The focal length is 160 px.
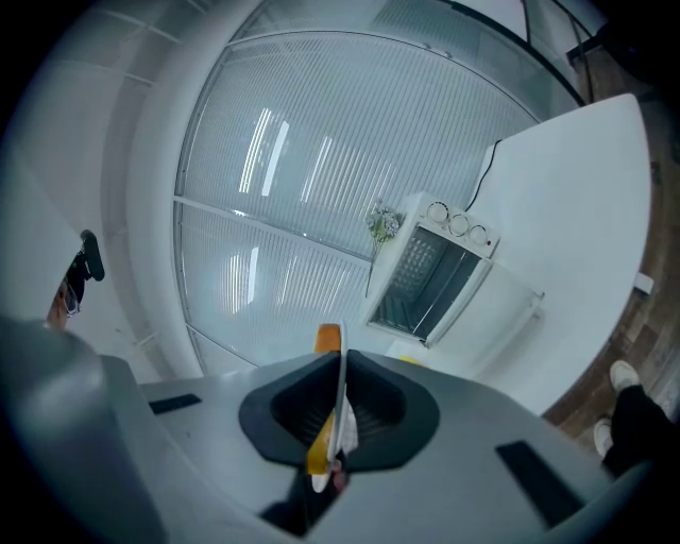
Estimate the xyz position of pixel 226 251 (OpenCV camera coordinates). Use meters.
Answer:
(-0.652, -0.118, 0.791)

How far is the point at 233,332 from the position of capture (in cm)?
101.4

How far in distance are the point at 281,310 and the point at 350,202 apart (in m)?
0.675

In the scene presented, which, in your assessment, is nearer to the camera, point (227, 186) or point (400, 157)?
point (400, 157)

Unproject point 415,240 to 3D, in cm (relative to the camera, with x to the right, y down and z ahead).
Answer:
(29.8, -12.6, 60.4)

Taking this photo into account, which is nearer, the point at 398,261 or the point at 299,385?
the point at 299,385

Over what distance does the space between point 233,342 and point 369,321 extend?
3.854 feet

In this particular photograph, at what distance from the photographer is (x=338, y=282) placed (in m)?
0.749

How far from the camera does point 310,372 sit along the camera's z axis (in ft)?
0.233

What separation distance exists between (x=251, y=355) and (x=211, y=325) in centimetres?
40.4

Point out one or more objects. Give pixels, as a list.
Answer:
- plate [340,396]

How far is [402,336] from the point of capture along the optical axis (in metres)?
0.486

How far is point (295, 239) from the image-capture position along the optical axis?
0.700 m

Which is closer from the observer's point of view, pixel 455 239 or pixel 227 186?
pixel 455 239

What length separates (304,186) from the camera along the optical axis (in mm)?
629

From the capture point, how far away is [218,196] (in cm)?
69.2

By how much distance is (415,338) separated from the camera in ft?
1.591

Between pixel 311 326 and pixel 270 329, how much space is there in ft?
0.968
